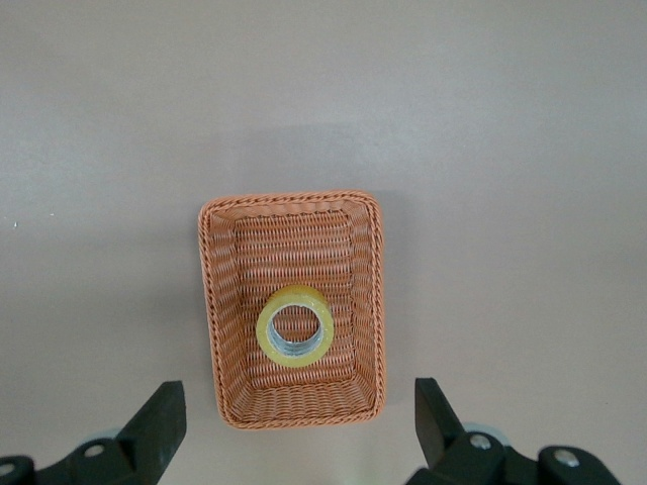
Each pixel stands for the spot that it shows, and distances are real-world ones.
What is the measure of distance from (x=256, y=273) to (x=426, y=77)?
0.37 m

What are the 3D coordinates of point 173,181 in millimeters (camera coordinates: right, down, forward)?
(-219, -90, 559)

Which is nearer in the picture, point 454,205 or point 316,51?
point 316,51

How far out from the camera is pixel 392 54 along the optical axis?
21.12 inches

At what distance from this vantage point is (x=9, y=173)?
55.1 centimetres

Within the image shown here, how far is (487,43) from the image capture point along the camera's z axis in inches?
21.12

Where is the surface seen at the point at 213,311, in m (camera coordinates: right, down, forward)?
(-0.155, 0.093, 0.539)

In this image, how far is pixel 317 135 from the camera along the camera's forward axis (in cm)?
55.4

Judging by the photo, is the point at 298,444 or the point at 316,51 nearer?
the point at 316,51

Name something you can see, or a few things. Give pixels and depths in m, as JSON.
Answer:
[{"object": "tape", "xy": [295, 325], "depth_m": 0.603}]

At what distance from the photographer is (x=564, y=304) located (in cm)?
60.7

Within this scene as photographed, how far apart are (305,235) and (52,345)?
1.394ft

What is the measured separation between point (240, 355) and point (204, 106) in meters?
0.36

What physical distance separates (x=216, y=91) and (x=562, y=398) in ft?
2.36

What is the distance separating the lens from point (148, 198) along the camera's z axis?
1.844 feet

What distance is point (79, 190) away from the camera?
0.56 meters

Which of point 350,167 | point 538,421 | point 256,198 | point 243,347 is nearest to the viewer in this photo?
point 256,198

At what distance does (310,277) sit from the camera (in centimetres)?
59.0
